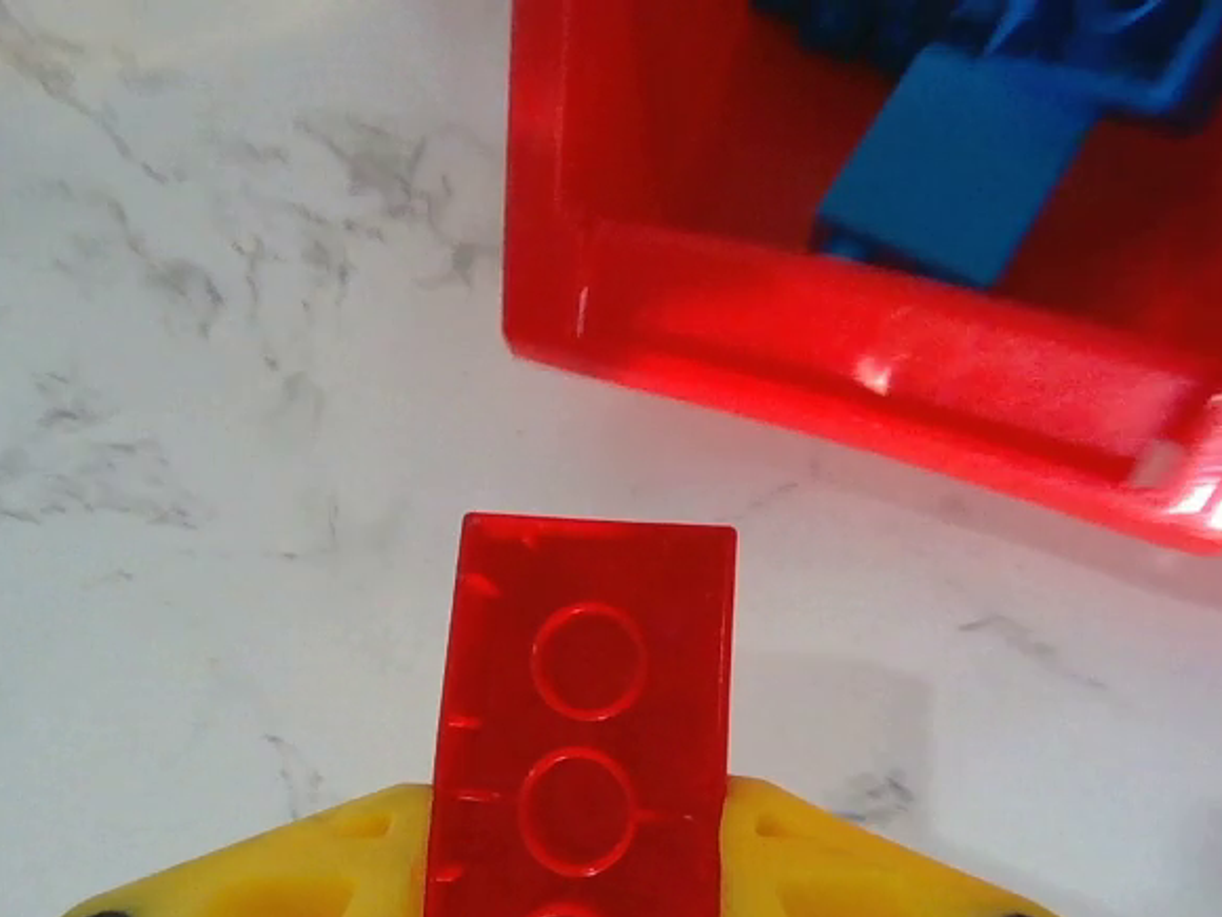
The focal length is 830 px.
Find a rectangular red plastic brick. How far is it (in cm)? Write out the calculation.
Location: (574, 865)
Edges: (437, 762), (725, 777)
Apparent size = √((725 − 437)² + (777 − 762)²) = 288 px
True size ≈ 2.9 cm
Depth = focal length × true size ÷ apparent size = 830 × 2.9 ÷ 288 = 8.4 cm
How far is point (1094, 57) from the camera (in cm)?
13.1
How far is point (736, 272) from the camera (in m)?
0.127
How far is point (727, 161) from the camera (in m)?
0.180
